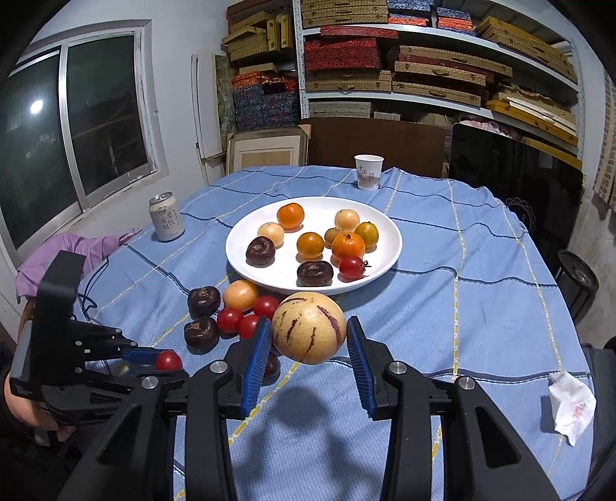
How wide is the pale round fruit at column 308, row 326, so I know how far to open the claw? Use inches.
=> 1.5 inches.
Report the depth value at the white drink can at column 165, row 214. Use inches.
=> 15.7 inches.
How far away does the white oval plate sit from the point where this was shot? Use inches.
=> 17.2 inches.
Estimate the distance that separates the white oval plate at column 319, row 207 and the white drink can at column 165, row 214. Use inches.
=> 12.0 inches.
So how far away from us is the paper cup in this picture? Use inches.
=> 20.7 inches.
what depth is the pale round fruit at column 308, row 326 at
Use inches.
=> 4.3 inches.
